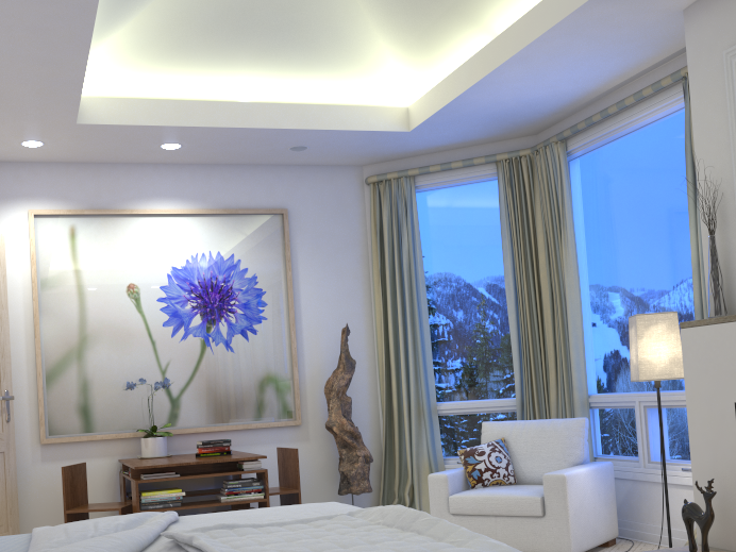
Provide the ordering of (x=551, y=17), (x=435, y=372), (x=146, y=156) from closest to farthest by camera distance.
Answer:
(x=551, y=17)
(x=146, y=156)
(x=435, y=372)

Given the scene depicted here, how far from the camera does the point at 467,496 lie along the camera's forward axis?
4.95 metres

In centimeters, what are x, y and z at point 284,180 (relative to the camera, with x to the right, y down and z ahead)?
(-57, -65, 646)

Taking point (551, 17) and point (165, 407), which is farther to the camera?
point (165, 407)

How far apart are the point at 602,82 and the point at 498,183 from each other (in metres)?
1.16

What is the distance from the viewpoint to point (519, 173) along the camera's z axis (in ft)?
20.3

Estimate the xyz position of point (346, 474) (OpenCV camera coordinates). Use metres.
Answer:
(-0.14, 1.29, 6.02)

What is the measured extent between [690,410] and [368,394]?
273cm

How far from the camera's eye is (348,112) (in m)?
5.78

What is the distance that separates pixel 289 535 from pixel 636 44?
325 cm

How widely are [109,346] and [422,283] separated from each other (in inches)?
83.2

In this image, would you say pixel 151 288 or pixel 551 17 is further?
pixel 151 288

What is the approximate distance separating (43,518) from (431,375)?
266cm

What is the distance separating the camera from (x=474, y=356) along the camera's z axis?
632cm

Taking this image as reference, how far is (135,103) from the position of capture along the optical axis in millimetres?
5332

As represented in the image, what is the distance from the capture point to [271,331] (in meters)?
6.27

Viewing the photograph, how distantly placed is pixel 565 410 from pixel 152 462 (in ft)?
8.27

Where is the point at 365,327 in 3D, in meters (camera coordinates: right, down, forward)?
(-0.02, 0.35, 6.52)

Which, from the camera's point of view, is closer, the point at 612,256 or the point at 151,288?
the point at 612,256

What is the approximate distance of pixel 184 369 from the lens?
6.03 m

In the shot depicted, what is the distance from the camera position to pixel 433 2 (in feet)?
16.6

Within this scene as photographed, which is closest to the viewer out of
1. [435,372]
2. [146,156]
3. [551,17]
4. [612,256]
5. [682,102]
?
[551,17]

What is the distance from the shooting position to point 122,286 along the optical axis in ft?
19.6
